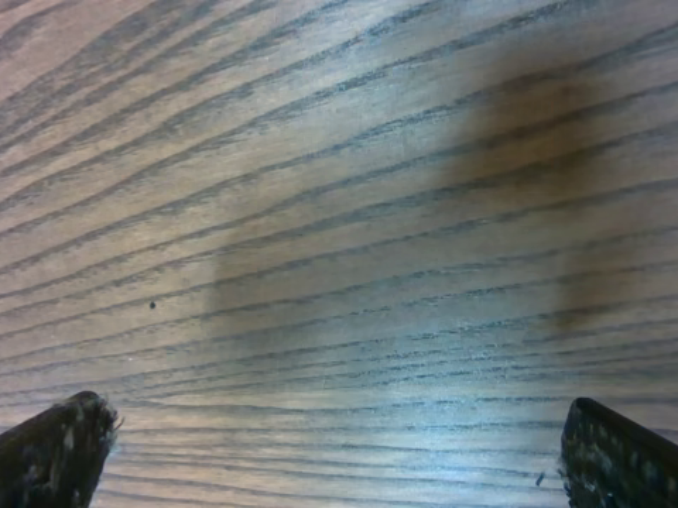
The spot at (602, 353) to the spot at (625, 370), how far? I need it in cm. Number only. 0.7
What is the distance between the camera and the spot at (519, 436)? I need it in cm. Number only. 12.8
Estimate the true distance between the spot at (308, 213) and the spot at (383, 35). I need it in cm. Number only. 4.6
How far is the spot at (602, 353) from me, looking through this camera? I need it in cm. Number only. 11.3
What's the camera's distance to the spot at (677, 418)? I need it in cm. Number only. 11.4
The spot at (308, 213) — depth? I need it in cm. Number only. 12.0
